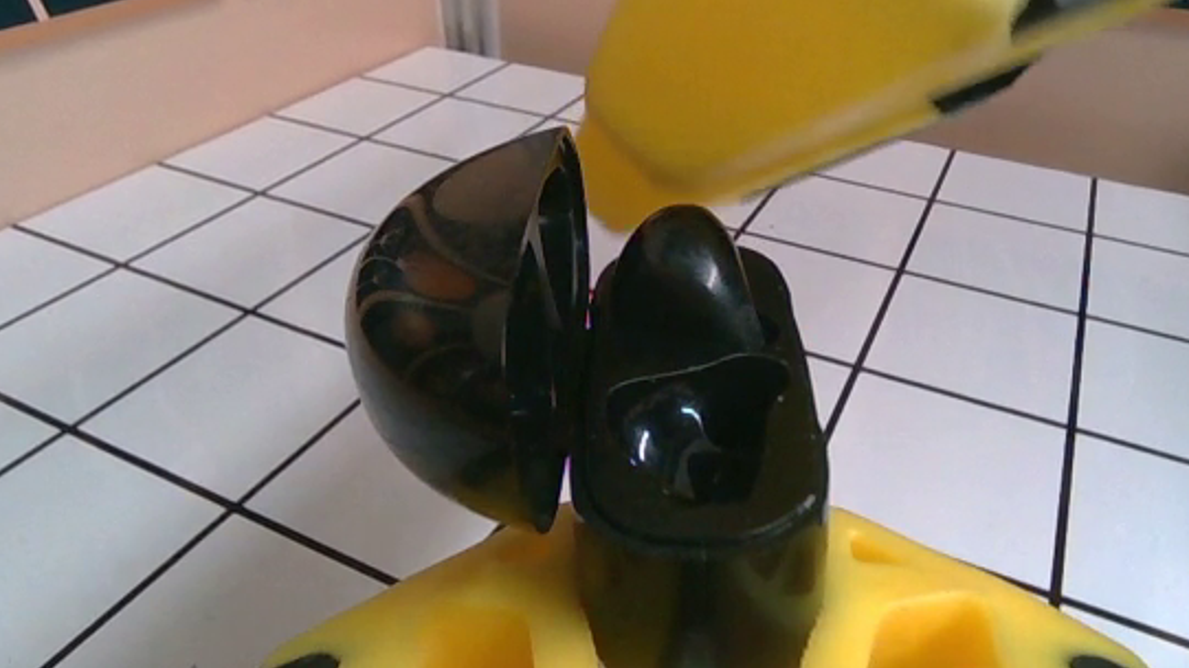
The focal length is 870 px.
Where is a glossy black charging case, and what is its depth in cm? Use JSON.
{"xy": [664, 383], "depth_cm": 7.1}
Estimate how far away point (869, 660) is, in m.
0.063
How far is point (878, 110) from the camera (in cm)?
7.7
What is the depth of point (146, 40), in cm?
57.7
